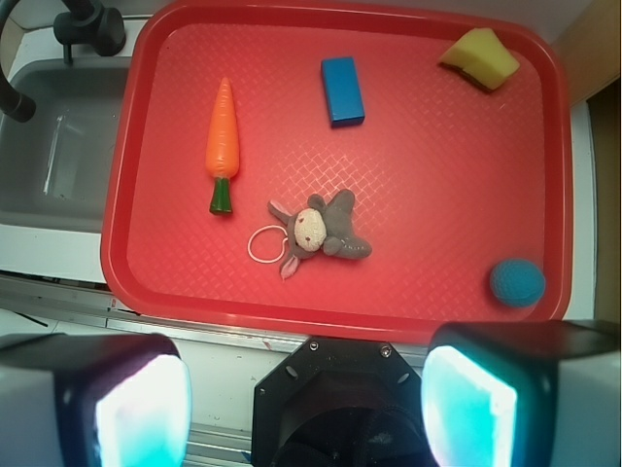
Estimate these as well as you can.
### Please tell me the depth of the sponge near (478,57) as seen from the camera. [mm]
270mm

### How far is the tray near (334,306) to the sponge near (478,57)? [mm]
254mm

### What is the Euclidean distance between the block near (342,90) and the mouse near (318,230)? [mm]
134mm

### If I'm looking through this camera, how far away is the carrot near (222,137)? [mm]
272mm

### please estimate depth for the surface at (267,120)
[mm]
293mm

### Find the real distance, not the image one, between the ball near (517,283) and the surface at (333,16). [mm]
286mm

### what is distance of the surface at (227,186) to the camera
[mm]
274mm

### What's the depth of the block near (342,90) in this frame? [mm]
282mm

